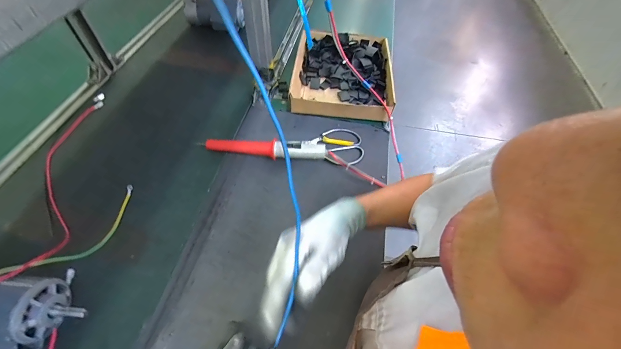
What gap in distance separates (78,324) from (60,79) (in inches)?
24.86

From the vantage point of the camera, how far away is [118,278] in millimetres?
458

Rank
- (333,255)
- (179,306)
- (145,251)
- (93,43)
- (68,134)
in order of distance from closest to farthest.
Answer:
(333,255) < (179,306) < (145,251) < (68,134) < (93,43)

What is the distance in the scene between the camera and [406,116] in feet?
6.06

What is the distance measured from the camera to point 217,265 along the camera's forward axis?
1.538 feet

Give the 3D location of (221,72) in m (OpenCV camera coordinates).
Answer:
(-0.246, -0.283, 0.786)

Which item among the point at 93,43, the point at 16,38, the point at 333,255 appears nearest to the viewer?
the point at 16,38

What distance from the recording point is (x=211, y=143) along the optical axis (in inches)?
23.83

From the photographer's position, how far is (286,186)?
575mm

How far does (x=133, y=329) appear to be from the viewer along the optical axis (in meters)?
0.41

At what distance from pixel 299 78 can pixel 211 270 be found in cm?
51.9

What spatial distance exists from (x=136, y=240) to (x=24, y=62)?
0.54 m

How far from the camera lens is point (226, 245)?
1.601ft

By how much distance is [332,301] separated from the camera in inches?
17.46

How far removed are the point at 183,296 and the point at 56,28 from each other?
740 mm

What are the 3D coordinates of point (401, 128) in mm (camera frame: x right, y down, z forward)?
(567, -284, 1768)

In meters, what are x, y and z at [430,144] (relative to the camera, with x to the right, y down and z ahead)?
(0.716, -0.180, 1.695)

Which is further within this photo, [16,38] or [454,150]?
[454,150]

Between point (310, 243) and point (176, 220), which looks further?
point (176, 220)

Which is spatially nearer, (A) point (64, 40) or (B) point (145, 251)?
(B) point (145, 251)

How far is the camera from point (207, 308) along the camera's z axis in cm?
43.4

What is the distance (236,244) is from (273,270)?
8.11 inches

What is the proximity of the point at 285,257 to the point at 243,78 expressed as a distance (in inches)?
24.37
